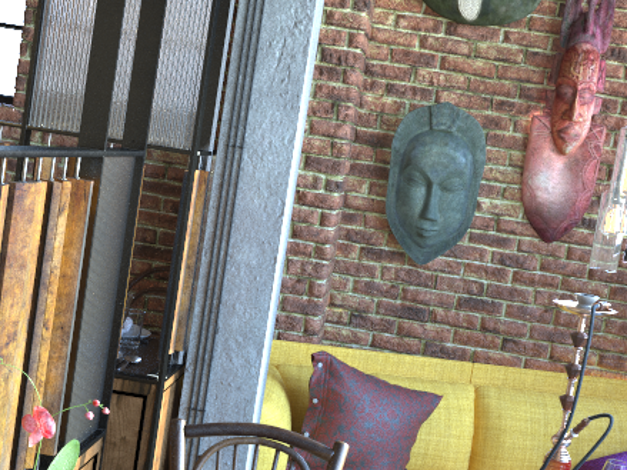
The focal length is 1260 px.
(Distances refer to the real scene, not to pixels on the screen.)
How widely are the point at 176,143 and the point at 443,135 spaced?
1.81 metres

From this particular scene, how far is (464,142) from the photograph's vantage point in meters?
4.80

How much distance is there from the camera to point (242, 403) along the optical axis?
137 inches

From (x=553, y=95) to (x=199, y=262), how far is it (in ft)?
5.90

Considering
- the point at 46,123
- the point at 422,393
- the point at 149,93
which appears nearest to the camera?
the point at 149,93

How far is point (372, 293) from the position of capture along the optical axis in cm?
495

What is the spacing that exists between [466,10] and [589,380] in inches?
58.7

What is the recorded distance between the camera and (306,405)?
4.40 m

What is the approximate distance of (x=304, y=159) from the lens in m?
4.60

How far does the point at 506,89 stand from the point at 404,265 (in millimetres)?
787

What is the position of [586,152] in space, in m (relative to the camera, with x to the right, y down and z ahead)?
(1.04, -0.32, 4.79)

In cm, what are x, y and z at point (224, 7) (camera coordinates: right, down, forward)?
(-24, -61, 342)

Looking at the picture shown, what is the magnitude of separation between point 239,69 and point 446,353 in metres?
1.92

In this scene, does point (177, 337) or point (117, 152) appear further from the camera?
point (177, 337)

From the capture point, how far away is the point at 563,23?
4759 mm

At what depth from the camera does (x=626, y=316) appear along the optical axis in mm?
4874

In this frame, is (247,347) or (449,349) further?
(449,349)

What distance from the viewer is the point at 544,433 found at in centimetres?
457

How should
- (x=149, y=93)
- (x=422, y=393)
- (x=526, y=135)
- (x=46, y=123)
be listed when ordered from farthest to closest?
(x=526, y=135)
(x=422, y=393)
(x=46, y=123)
(x=149, y=93)

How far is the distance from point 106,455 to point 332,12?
196 centimetres

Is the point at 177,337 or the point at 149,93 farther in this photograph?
the point at 177,337

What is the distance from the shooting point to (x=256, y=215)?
345 cm

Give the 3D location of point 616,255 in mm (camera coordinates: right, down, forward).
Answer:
(836, 55, 3447)
